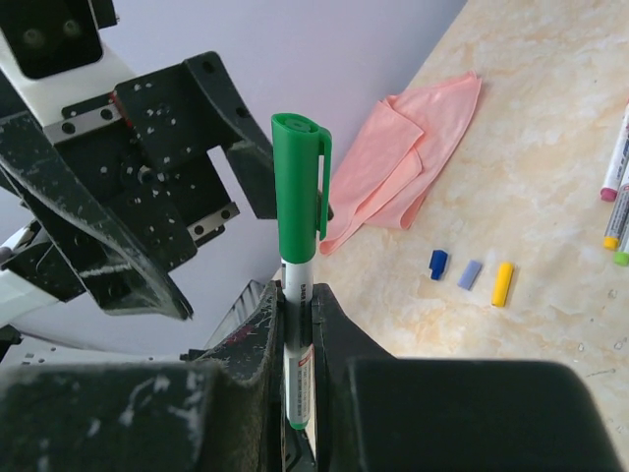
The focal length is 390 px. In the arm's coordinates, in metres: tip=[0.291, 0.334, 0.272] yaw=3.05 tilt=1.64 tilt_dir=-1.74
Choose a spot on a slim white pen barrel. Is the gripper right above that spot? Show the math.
Slim white pen barrel: pixel (296, 274)
Going straight down, the gripper lands at: (579, 441)
Offset right in the picture ≈ 0.021 m (as if seen from straight overhead; perspective puts the point's pixel left of the landing spot)
Offset up in the picture ≈ -0.016 m (as if seen from straight overhead; perspective puts the point's pixel above the landing spot)
Picture right, in the arm's axes = (cos(yaw), sin(yaw)) = (cos(3.05), sin(3.05)) = (-0.996, 0.091)
Picture up, in the arm's axes = (-sin(yaw), cos(yaw)) = (-0.091, -0.996)
Move = offset right · picture right + offset up · picture up = 0.021 · (-0.996, 0.091) + (-0.016) · (-0.091, -0.996) = (-0.019, 0.018) m
New position = tip + move = (0.291, 0.334) + (-0.019, 0.018) = (0.272, 0.352) m
Distance to move = √((-0.019)² + 0.018²) = 0.026 m
Lined up (within 0.02 m)? 0.026 ≥ 0.02, so no
